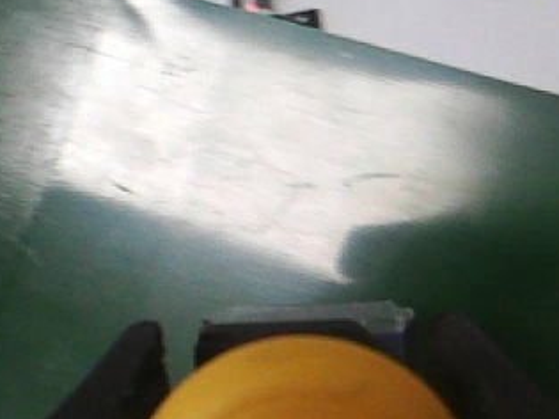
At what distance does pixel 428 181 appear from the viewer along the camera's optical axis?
0.233 meters

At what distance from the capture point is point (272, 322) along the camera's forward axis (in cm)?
11.1

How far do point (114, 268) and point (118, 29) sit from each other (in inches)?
2.68

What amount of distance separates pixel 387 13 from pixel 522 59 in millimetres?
50

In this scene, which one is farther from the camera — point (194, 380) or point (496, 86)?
point (496, 86)

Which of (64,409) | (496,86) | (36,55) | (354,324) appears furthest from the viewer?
(36,55)

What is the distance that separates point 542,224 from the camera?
228 millimetres

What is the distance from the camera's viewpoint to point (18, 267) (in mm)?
249

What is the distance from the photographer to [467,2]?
0.303 meters

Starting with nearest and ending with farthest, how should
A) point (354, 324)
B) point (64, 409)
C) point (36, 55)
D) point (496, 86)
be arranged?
point (64, 409), point (354, 324), point (496, 86), point (36, 55)

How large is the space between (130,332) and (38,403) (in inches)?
5.85

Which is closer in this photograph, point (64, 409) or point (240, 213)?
point (64, 409)

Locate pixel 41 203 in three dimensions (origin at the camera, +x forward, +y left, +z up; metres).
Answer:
(0.249, 0.067, 0.002)

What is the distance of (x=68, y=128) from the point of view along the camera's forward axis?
0.249 metres

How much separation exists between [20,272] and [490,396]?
0.183 metres

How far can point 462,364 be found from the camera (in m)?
0.099

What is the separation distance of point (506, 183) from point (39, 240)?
13.0 centimetres

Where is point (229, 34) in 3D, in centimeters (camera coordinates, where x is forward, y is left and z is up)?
(24.3, 1.4, 4.9)

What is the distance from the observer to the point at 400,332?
0.114 meters

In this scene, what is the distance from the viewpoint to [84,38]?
0.250 m

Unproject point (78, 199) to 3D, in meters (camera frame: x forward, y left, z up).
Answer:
(0.248, 0.056, 0.003)

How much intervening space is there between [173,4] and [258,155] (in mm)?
50

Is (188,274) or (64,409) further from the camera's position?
(188,274)
